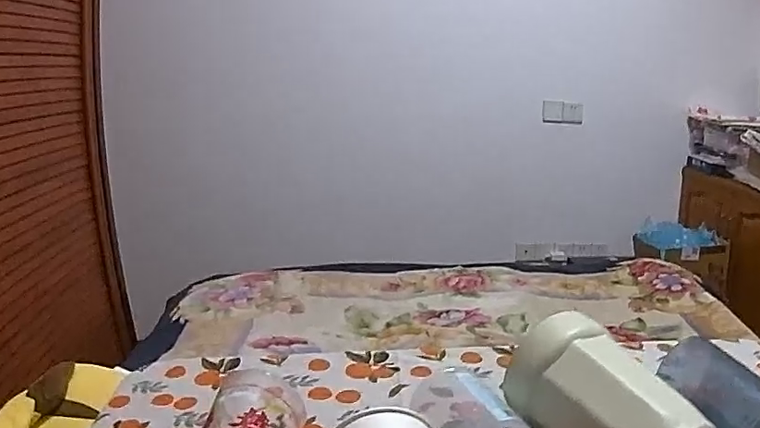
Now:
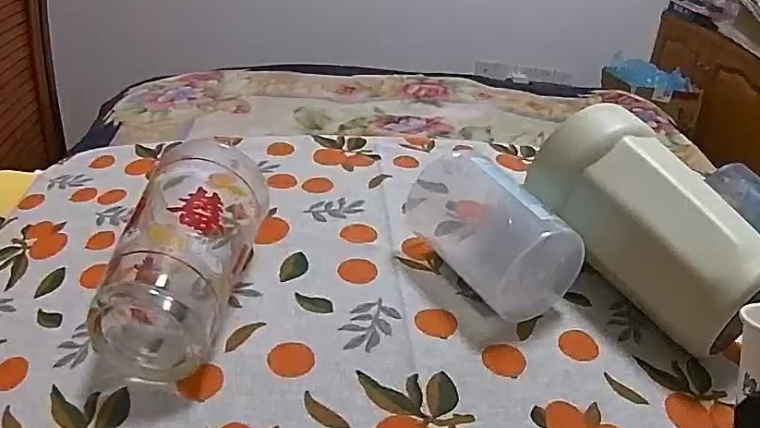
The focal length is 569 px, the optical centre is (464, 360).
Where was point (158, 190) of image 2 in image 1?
[221, 408]
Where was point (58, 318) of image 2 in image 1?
out of view
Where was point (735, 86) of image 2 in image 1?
[757, 230]
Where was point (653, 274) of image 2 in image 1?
out of view
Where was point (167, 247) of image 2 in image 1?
out of view
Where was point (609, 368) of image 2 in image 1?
out of view
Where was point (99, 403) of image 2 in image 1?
out of view
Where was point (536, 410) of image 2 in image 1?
out of view
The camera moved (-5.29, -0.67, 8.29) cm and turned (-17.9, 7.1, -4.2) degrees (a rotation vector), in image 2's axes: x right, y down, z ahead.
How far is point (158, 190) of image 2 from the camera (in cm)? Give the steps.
Same point in image 1: (221, 408)
Lens distortion: too large to triangulate
Estimated depth ≈ 21.5 cm
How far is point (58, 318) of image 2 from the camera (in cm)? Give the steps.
Same point in image 1: out of view, so can't triangulate
Estimated depth ≈ 22.9 cm
